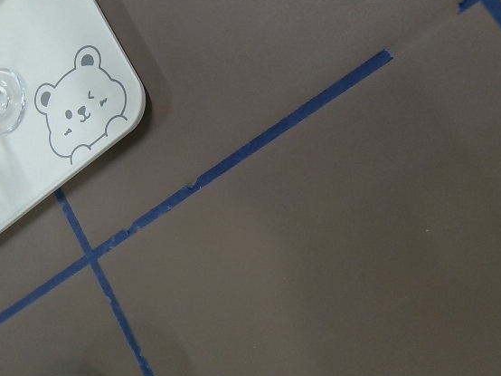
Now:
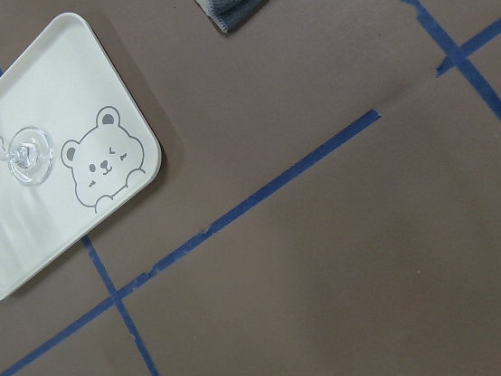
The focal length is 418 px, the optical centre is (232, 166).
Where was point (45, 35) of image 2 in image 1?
out of view
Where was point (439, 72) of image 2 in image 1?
[461, 8]
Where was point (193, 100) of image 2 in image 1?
[184, 39]
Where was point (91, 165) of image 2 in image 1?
[68, 111]
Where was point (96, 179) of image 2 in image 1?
[72, 127]
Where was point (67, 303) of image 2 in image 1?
[37, 262]
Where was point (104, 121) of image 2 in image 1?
[83, 63]
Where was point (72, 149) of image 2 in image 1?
[47, 94]
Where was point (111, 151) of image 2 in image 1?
[90, 96]
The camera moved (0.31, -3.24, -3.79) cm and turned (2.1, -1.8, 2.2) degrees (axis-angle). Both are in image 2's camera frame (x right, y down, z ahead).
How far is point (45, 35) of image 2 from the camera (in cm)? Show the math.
Match in image 1: out of view, so can't triangulate
Depth by eye ~ 48.1 cm
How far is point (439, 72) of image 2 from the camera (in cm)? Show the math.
Match in image 1: (461, 8)
Lens distortion: small
Corrected for the turn = (461, 8) rotated by (-2.1, 1.8, -2.2) degrees = (469, 14)
Shift in y = 14 - 72 = -58 px
Pixels from centre = 14 - 166 = -152 px
Depth = (focal length * move down - pixels from centre * move ahead) / shift = (418 * (-3.24) - (-152) * (-3.79)) / (-58) = (-1354.32 - 576.08) / (-58) = -1930.4 / (-58) = 33.3 cm
